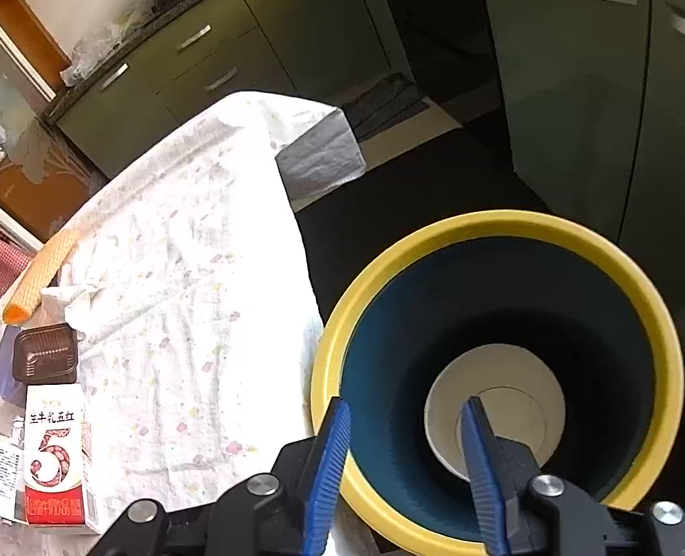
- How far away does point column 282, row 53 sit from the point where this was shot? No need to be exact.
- 1.4 m
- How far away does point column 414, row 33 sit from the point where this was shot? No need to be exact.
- 1.1 m
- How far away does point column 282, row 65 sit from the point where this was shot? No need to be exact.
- 1.4 m
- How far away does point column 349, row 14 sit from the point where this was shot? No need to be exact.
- 1.3 m
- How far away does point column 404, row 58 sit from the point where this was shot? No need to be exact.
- 1.3 m
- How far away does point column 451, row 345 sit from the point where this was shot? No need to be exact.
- 0.4 m
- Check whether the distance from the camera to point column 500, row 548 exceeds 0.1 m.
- no
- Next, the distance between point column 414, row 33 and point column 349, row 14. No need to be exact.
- 0.4 m
